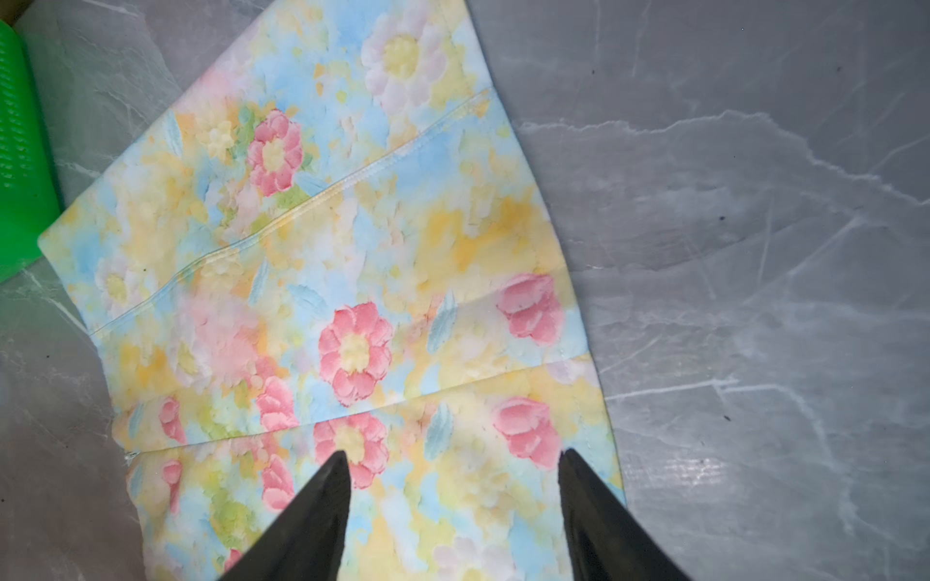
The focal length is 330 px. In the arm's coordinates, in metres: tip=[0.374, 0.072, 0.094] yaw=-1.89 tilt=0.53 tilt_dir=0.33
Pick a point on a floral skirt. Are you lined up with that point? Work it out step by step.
Floral skirt: pixel (308, 261)
Where the gripper would land: (501, 376)
Offset right in the picture ≈ -0.121 m
Offset up in the picture ≈ 0.056 m
Picture right, in the arm's axes = (cos(yaw), sin(yaw)) = (cos(-1.89), sin(-1.89)) = (-0.314, -0.949)
Picture up, in the arm's axes = (-sin(yaw), cos(yaw)) = (0.949, -0.314)
Move = offset right × picture right + offset up × picture up = -0.121 × (-0.314, -0.949) + 0.056 × (0.949, -0.314) = (0.091, 0.097) m
Goal = tip + move = (0.374, 0.072) + (0.091, 0.097) = (0.465, 0.169) m
Length of the move = √(0.091² + 0.097²) = 0.133 m
Lined up (within 0.02 m)? 0.133 ≥ 0.02, so no
